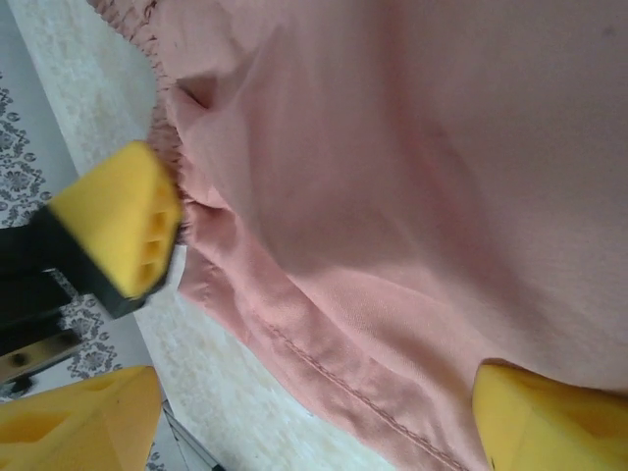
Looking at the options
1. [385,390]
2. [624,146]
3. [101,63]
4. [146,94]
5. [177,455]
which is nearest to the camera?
[624,146]

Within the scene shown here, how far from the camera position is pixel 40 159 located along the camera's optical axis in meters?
0.577

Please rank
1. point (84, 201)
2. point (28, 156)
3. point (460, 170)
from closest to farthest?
point (460, 170), point (84, 201), point (28, 156)

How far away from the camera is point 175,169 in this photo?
0.159m

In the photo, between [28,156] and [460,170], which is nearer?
[460,170]

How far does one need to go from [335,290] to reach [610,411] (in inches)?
2.80

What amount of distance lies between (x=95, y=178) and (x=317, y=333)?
0.363 ft

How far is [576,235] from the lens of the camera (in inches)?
2.80

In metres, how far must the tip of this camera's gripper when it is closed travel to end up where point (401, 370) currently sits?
0.038

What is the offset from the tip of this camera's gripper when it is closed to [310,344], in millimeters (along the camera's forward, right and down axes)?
(66, -2, 8)

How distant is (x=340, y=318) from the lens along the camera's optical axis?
0.123m

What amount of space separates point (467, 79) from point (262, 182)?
0.227 feet

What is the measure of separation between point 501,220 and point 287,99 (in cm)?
7.0

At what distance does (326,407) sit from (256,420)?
0.203 m

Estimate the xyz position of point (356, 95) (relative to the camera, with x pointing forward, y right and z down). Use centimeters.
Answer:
(9.7, 1.1, -3.6)

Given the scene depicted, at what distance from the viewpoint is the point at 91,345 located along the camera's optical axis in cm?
61.5

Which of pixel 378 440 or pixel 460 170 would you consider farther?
pixel 378 440

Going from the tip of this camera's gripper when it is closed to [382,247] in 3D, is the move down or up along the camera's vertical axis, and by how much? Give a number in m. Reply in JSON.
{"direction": "up", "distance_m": 0.033}

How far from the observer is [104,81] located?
331 mm

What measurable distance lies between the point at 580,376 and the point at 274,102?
0.104m

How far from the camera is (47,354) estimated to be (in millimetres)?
153

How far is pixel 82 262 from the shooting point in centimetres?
16.8

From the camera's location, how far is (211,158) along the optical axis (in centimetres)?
13.6

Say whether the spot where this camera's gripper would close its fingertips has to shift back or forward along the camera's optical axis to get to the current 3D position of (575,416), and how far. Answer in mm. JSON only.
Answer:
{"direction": "back", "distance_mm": 24}

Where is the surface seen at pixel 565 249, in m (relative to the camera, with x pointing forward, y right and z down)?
(0.073, 0.048, 0.002)

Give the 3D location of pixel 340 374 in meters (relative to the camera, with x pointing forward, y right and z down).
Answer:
(0.154, 0.010, 0.054)

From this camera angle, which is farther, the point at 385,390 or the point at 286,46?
the point at 385,390
